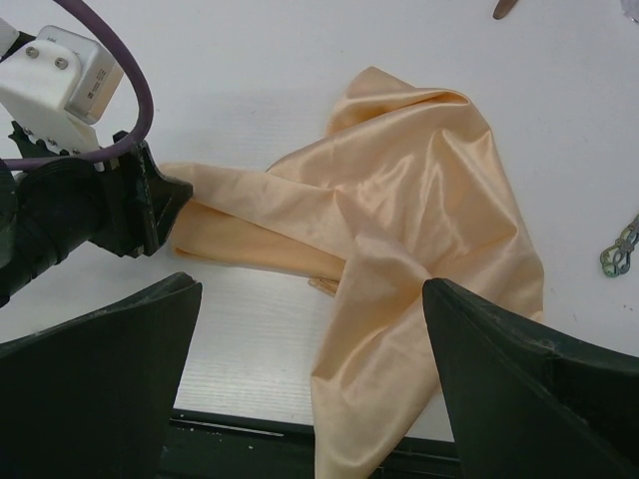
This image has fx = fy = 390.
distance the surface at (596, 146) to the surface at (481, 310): 14.6 in
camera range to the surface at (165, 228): 13.0 in
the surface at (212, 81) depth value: 16.8 in
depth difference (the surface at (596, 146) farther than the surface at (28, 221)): 5.8 in
